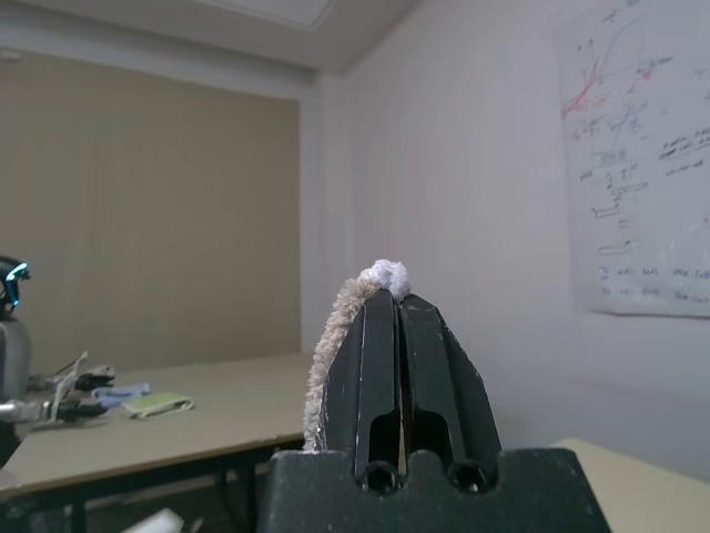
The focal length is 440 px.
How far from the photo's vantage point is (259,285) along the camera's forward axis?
2299 mm

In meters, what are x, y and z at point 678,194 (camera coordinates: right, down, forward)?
(0.826, -0.185, 1.078)

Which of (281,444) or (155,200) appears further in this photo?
(155,200)

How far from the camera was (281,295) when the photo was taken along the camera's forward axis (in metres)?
2.359

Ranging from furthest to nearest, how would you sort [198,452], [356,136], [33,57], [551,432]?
[356,136]
[33,57]
[551,432]
[198,452]

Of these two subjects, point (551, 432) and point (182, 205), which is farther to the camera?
point (182, 205)

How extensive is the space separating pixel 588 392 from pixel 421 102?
138.3cm

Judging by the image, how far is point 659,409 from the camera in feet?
3.611

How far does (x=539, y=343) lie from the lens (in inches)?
55.40

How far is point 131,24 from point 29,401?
1738mm

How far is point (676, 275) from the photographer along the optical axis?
3.519 ft

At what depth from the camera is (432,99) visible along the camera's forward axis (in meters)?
1.919

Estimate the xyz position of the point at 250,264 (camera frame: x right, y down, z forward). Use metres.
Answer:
(-0.523, -0.017, 2.283)

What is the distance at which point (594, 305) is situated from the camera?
4.110 ft

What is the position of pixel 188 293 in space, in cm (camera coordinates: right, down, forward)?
(-78.6, 12.4, 210.6)

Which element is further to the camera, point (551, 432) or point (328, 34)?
point (328, 34)

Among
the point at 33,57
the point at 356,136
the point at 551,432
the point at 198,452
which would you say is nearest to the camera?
the point at 198,452

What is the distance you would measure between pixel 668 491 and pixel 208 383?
50.69 inches

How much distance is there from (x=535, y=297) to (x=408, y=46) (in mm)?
1371

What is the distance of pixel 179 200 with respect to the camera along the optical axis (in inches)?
83.42

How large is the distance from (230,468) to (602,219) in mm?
1189

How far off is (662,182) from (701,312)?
13.40 inches

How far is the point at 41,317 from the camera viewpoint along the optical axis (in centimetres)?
178.6
